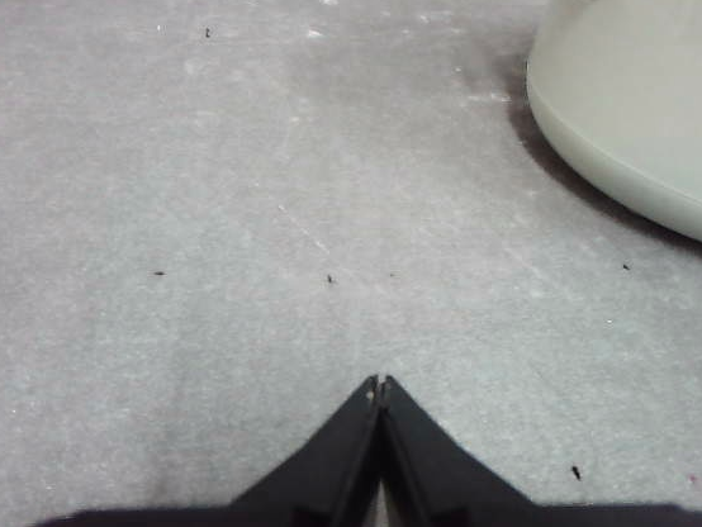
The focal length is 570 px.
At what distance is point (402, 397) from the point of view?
0.379 feet

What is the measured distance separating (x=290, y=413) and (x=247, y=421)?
1.5 centimetres

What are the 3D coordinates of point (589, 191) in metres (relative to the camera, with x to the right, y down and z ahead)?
(0.137, -0.041, 0.325)

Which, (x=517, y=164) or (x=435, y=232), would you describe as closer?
(x=435, y=232)

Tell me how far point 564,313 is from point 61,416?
7.98 inches

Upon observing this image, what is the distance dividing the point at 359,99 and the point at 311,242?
145 mm

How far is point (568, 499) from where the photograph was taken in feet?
0.624

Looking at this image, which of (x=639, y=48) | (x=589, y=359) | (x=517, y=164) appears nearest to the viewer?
(x=589, y=359)

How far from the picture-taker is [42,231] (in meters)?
0.263

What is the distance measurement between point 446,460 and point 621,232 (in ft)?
0.824

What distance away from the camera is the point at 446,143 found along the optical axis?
34.9 centimetres

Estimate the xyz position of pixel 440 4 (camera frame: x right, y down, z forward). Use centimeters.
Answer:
(7.9, -22.8, 51.3)

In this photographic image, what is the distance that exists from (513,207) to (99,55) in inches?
11.06

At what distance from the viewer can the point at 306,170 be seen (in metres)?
0.315

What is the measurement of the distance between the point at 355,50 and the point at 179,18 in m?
0.132

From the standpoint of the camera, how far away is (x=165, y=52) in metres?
0.397

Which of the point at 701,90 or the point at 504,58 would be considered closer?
the point at 701,90

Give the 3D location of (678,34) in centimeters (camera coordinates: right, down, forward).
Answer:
(14.1, -9.8, 24.4)

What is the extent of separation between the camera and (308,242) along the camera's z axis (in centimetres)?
27.3

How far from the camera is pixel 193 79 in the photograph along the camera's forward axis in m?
0.375

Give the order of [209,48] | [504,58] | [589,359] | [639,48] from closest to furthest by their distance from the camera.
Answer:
[589,359]
[639,48]
[209,48]
[504,58]

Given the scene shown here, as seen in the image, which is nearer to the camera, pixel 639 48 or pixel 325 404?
pixel 325 404

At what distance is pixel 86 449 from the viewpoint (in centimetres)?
19.1
